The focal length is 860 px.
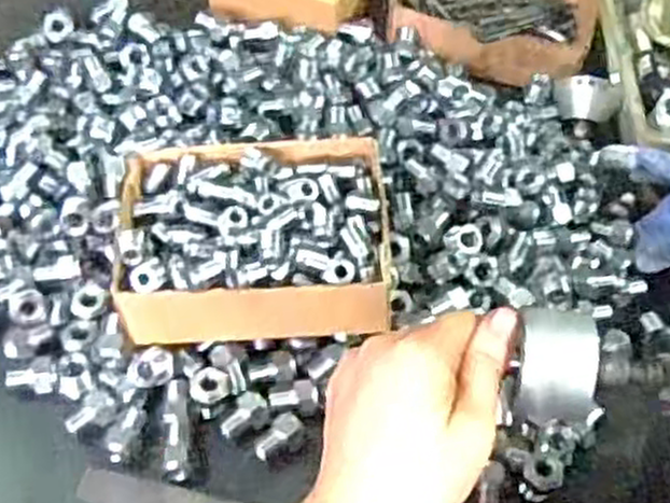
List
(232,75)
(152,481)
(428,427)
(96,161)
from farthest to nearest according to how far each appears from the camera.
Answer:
(232,75)
(96,161)
(152,481)
(428,427)

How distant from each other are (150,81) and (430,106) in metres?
0.217

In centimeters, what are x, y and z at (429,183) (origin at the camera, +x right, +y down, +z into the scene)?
(6.6, -4.8, 59.8)

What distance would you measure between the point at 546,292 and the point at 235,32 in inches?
13.39

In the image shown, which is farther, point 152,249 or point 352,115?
point 352,115

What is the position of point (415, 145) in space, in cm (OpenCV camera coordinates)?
(5.9, -7.8, 62.7)

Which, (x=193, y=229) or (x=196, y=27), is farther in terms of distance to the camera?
(x=196, y=27)

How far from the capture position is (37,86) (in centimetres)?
66.8

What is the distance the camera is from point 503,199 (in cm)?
56.4

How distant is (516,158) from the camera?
2.001ft

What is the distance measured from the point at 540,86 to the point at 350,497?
0.458m

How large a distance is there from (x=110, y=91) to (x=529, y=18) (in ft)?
1.172

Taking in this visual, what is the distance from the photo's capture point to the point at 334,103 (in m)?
0.654

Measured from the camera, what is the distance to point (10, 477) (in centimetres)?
49.8

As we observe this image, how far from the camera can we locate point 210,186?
511mm

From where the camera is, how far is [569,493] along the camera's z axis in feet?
1.621

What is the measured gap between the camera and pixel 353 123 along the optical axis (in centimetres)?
64.3

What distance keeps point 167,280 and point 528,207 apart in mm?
257

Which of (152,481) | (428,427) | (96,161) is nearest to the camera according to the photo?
(428,427)

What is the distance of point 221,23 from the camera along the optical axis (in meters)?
0.713

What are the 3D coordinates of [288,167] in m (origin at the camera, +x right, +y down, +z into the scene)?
(-0.029, -0.053, 0.536)

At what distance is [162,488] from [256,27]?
381mm

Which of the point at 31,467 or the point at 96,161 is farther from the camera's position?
the point at 96,161
